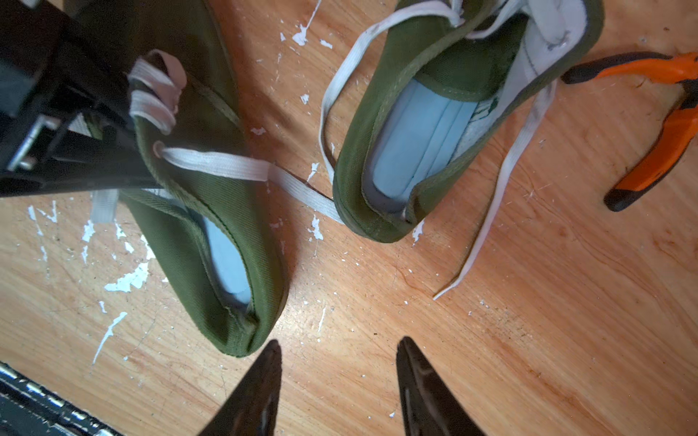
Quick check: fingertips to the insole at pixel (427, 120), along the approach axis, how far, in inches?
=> 5.2 inches ahead.
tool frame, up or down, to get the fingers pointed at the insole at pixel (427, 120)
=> Move up.
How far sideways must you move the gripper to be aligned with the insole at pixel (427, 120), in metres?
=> My estimate is 0.063 metres to the right.
